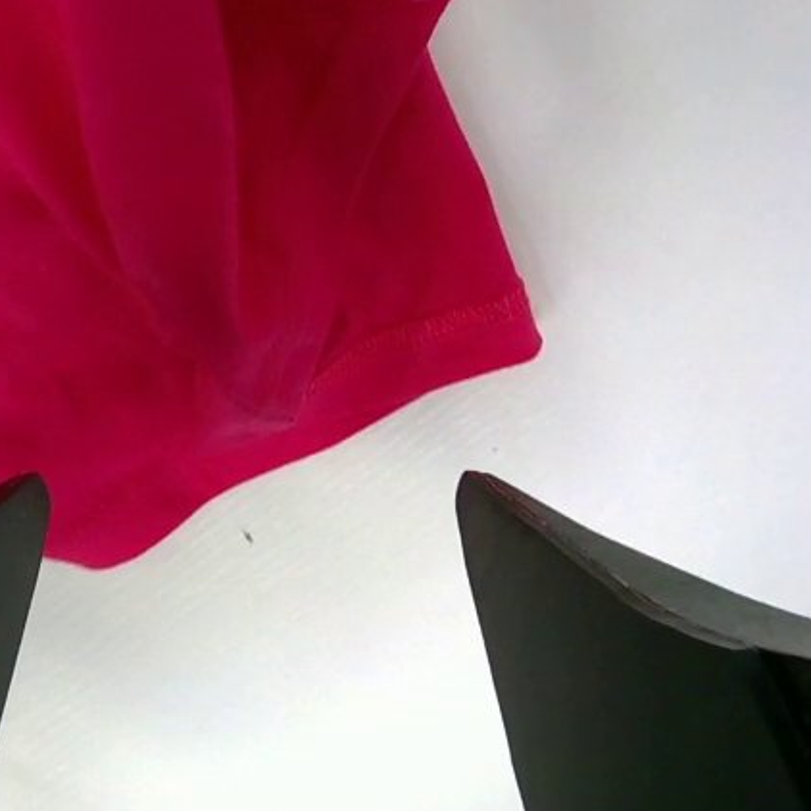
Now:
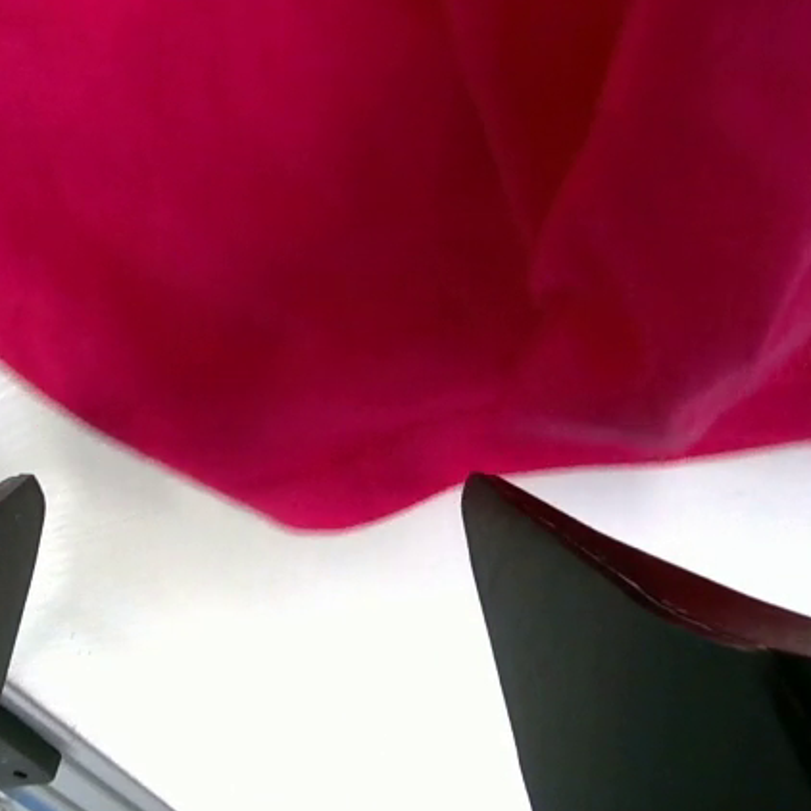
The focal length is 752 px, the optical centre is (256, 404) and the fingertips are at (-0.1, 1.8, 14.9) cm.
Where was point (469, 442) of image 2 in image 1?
[200, 461]
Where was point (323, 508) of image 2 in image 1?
[115, 543]
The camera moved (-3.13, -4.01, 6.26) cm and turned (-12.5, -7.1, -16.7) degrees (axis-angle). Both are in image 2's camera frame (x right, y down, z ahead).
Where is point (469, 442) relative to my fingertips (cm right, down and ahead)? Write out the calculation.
Match in image 1: (200, 461)
Lens distortion: small
Corrected for the turn = (200, 461) rotated by (12.5, 7.1, 16.7) degrees = (302, 293)
Parallax in x = 302 - 469 = -167 px
Pixels from centre = 302 - 256 = 46 px
Depth = (focal length × move right - pixels from centre × move ahead) / parallax = (752 × (-3.13) - 46 × 6.26) / (-167) = (-2353.76 - 287.96) / (-167) = -2641.72 / (-167) = 15.8 cm
Right of the camera = (x - centre x) × depth / focal length = (469 - 256) × 15.8 / 752 = 4.5 cm
Down from the camera = (y - centre y) × depth / focal length = (442 - 404) × 15.8 / 752 = 0.8 cm
From the fingertips = (right, down, depth) - fingertips = (4.5, 0.8, 15.8) - (-0.1, 1.8, 14.9) = (4.6, -1.0, 0.9) cm
Would the fingertips close on that exact spot? maybe
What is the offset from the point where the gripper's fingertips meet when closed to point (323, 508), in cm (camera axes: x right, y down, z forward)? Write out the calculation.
Match in image 1: (115, 543)
Lens distortion: small
Corrected for the turn = (115, 543) rotated by (12.5, 7.1, 16.7) degrees = (200, 347)
Parallax in y = 347 - 508 = -161 px
Pixels from centre = 347 - 404 = -57 px
Depth = (focal length × move down - pixels from centre × move ahead) / parallax = (752 × (-4.01) - (-57) × 6.26) / (-161) = (-3015.52 - (-356.82)) / (-161) = -2658.7 / (-161) = 16.5 cm
Right of the camera = (x - centre x) × depth / focal length = (323 - 256) × 16.5 / 752 = 1.5 cm
Down from the camera = (y - centre y) × depth / focal length = (508 - 404) × 16.5 / 752 = 2.3 cm
From the fingertips = (right, down, depth) - fingertips = (1.5, 2.3, 16.5) - (-0.1, 1.8, 14.9) = (1.6, 0.5, 1.6) cm
Would the fingertips close on that exact spot? maybe
